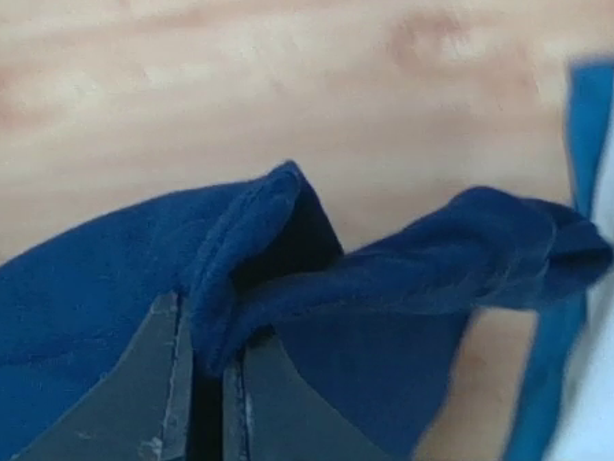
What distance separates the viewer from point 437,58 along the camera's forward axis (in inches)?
19.18

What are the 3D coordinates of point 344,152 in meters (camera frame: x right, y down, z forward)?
(0.019, -0.043, 0.492)

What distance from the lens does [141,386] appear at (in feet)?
0.332

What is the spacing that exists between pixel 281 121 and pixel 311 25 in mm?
58

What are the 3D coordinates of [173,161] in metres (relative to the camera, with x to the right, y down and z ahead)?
(-0.080, -0.041, 0.518)

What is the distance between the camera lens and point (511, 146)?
1.540 feet

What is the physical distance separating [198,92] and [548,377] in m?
0.251

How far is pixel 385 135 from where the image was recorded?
0.487m

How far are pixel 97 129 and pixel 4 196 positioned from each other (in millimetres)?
76

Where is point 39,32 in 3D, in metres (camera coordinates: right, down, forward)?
(-0.175, -0.129, 0.559)

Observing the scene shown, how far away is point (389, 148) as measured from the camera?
486 mm

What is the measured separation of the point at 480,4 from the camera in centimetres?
48.6

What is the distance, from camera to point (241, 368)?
109 millimetres

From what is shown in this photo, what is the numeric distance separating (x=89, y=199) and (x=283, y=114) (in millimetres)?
129

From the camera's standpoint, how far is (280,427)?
0.091m

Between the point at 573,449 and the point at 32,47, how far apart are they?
39.8 centimetres

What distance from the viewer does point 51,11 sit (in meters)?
0.558

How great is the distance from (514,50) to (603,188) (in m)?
0.097
